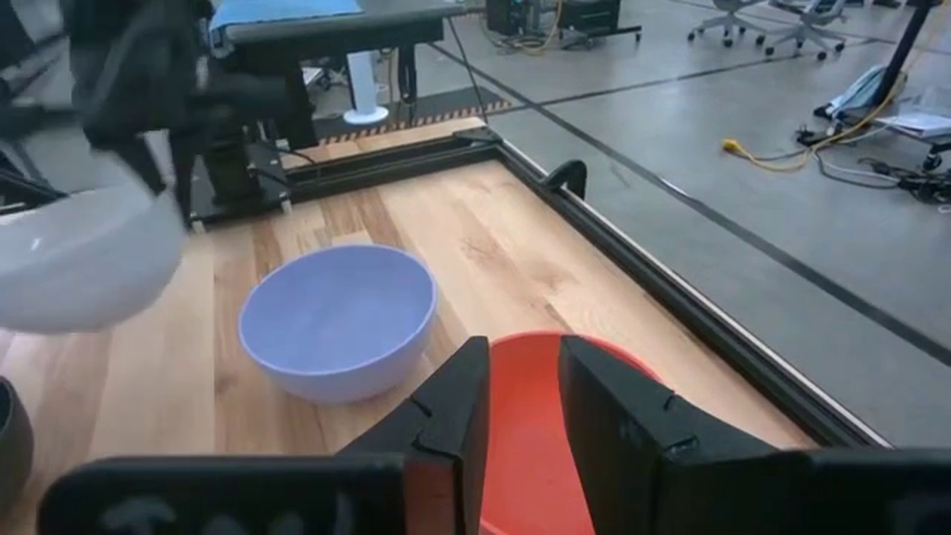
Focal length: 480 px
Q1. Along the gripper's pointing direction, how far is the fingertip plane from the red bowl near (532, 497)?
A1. Roughly 15.1 centimetres.

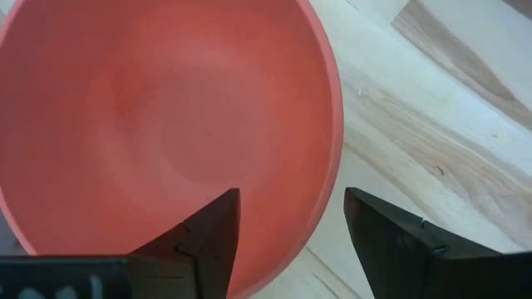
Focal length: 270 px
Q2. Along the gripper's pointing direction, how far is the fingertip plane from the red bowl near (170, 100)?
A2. Roughly 6.3 centimetres.

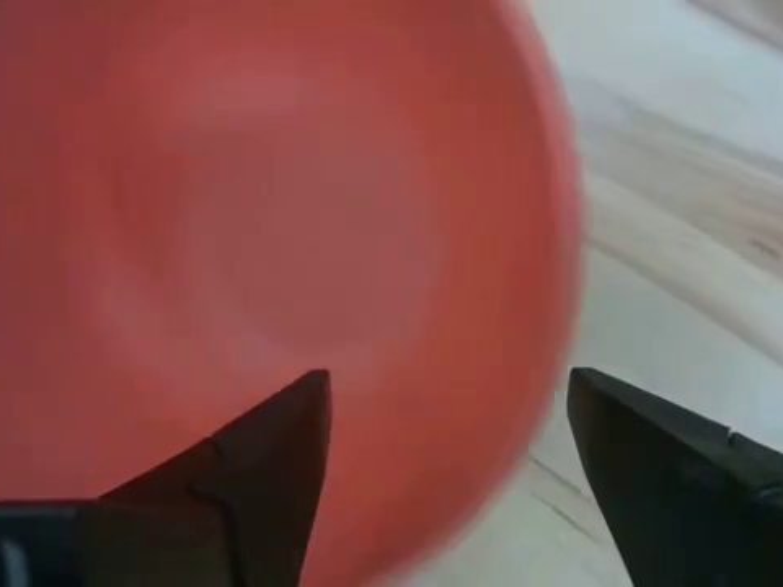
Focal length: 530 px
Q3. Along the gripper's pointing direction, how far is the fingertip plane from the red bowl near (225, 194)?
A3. Roughly 6.5 centimetres.

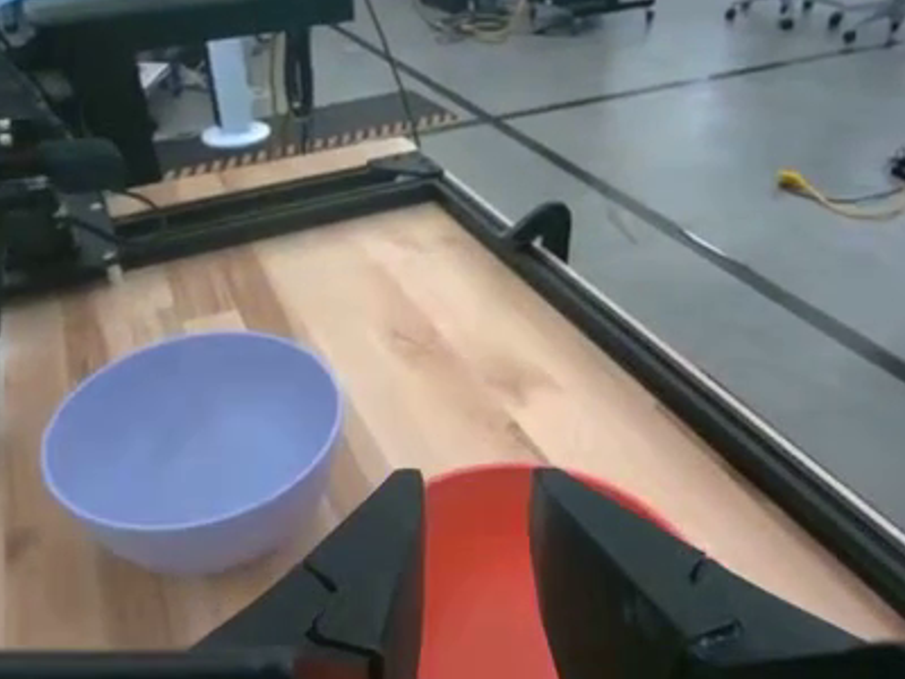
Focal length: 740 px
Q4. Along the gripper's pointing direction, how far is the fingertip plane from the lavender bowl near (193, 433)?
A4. Roughly 29.9 centimetres.

